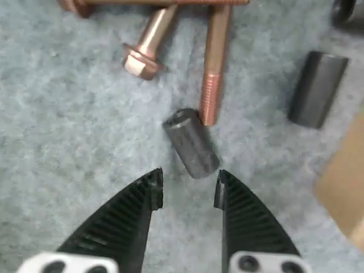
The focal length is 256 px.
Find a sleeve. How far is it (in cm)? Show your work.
Location: (190, 143)
Endpoints: (176, 111), (208, 175)
Span in pixels = √((208 - 176)² + (175 - 111)²) = 72 px
True span ≈ 4.0 cm
Distance = focal length × true span / span in pixels = 256 × 4.0 / 72 = 14.2 cm
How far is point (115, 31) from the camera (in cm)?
11.7
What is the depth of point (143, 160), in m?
0.141
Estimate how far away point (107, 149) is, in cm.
13.7
